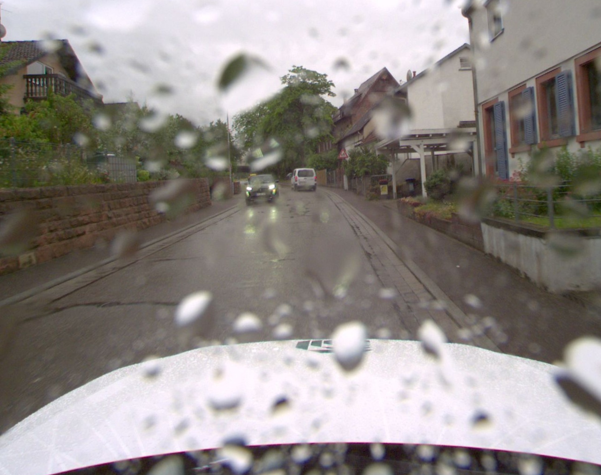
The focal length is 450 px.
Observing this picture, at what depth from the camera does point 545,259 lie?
5.11 meters

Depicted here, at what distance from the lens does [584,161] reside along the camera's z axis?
699cm

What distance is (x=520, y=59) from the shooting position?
10.7 meters

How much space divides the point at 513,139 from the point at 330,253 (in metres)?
6.87

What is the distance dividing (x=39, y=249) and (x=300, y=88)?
2146 inches

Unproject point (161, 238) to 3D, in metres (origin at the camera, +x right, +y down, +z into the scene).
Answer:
(-3.54, -0.02, 12.05)

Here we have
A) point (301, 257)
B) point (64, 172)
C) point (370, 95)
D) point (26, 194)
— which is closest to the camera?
point (301, 257)

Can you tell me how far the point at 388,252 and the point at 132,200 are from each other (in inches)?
330

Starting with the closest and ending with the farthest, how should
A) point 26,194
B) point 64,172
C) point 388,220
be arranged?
point 26,194 < point 64,172 < point 388,220

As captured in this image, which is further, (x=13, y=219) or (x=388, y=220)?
(x=388, y=220)

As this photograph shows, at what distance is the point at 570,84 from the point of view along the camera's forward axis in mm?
8644

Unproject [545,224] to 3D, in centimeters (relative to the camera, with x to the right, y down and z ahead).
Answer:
(325, -16, 581)

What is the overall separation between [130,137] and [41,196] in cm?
976

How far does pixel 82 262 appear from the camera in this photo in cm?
885

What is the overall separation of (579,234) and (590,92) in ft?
16.6

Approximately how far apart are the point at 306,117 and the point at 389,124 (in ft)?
97.1

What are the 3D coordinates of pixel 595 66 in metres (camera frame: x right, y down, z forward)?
(5.80, -3.26, 8.13)

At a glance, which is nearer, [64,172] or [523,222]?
[523,222]

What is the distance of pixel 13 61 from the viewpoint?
10.5 meters

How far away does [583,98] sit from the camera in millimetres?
8445

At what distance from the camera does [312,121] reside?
210ft

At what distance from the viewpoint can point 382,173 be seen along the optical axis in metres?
26.4
